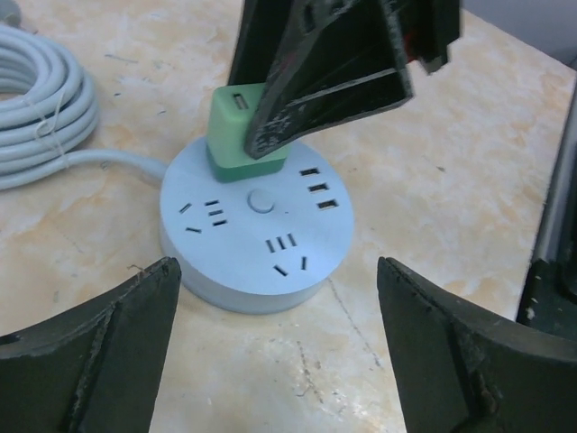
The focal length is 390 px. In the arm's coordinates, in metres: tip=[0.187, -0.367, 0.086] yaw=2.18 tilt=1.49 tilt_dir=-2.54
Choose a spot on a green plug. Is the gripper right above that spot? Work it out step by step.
Green plug: pixel (234, 166)
Going straight down, the gripper lands at: (250, 330)
Offset right in the image ≈ -0.019 m
Offset up in the image ≈ 0.068 m
Image right, in the arm's axes = (cos(yaw), sin(yaw)) = (cos(2.18), sin(2.18)) = (-0.572, 0.820)
Image up, in the arm's axes = (-sin(yaw), cos(yaw)) = (-0.820, -0.572)
Move = offset right × image right + offset up × image up = -0.019 × (-0.572, 0.820) + 0.068 × (-0.820, -0.572) = (-0.045, -0.054) m
Goal = tip + move = (0.187, -0.367) + (-0.045, -0.054) = (0.142, -0.421) m
Length of the move = √((-0.045)² + (-0.054)²) = 0.070 m
Lined up (within 0.02 m)? 0.070 ≥ 0.02, so no
